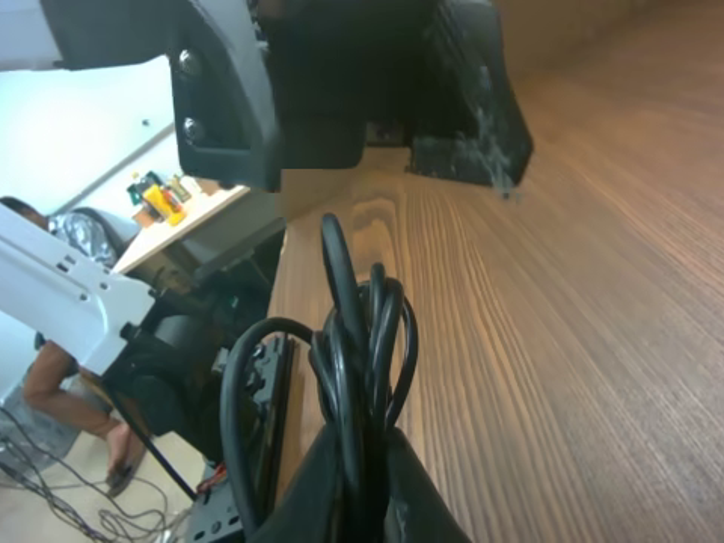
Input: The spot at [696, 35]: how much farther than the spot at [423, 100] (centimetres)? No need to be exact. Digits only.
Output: 39
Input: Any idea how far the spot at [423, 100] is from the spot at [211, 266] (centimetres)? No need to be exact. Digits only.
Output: 257
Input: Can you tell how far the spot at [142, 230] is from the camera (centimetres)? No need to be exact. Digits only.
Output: 263
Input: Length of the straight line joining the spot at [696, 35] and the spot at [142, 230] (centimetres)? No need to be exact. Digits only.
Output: 259
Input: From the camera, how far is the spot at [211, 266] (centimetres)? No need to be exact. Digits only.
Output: 262
